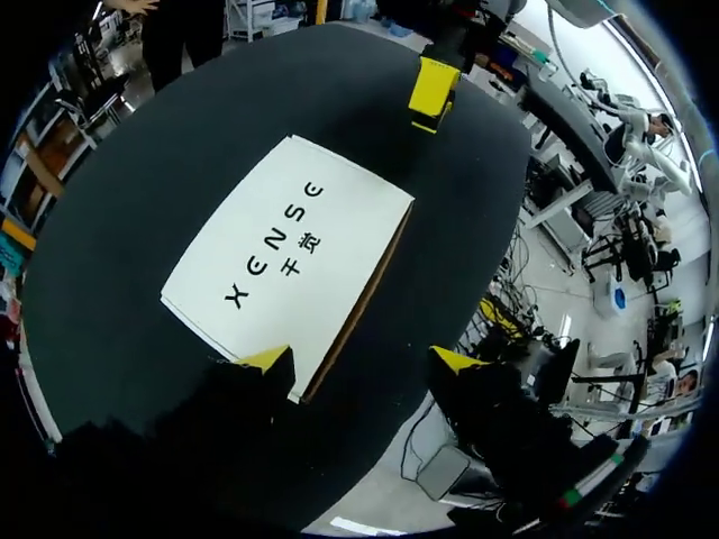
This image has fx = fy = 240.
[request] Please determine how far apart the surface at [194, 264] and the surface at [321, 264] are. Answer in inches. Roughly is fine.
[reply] 4
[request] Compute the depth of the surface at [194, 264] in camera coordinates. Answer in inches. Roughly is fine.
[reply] 6
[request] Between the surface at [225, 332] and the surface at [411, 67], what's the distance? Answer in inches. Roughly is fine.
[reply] 22
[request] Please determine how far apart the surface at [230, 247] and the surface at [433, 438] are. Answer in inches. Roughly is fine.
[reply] 40
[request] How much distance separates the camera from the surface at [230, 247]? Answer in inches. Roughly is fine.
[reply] 6
